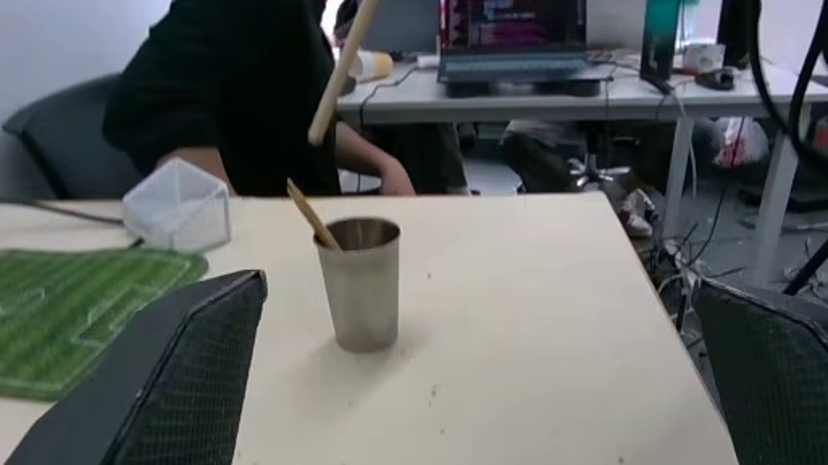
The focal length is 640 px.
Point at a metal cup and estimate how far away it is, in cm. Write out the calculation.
Pixel: (362, 275)
Endpoints: (357, 218), (357, 351)
Span in the image = 351 − 218 = 133 px
Physical span ≈ 10.0 cm
Distance from the camera = focal length × physical span ÷ span in the image = 640 × 10.0 ÷ 133 = 48.1 cm
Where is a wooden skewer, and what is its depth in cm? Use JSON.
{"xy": [297, 197], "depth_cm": 44.8}
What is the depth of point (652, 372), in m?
0.446
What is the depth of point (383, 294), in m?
0.464
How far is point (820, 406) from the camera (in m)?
0.073
